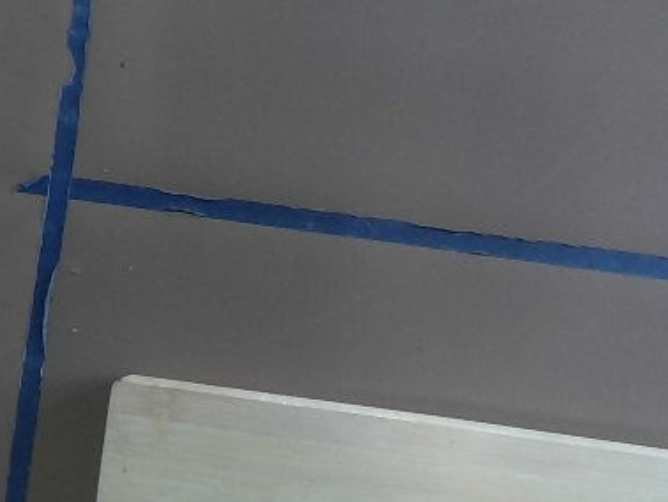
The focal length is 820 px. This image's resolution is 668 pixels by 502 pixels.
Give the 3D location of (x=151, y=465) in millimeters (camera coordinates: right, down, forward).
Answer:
(-80, 94, 353)

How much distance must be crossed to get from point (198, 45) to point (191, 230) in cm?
8.4

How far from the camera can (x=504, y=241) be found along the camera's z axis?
36.4cm

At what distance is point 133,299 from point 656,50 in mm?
259

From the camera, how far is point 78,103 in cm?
37.5

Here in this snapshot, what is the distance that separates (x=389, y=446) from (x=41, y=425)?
0.524ft

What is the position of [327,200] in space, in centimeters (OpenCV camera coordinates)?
(-0.3, -2.3, 36.9)

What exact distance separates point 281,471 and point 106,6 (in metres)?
0.223

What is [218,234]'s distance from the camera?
1.216ft

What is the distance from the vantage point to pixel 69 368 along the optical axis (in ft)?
1.223

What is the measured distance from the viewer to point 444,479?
34.9 centimetres

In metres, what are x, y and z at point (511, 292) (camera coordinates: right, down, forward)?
(0.080, 0.019, 0.364)

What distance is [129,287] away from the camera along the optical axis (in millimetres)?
372

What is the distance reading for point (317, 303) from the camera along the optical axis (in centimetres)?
36.8

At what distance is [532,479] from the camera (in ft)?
1.139

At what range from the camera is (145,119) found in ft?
1.225

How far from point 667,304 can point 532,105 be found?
107 mm

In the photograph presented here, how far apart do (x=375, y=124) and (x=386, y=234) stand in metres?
0.049
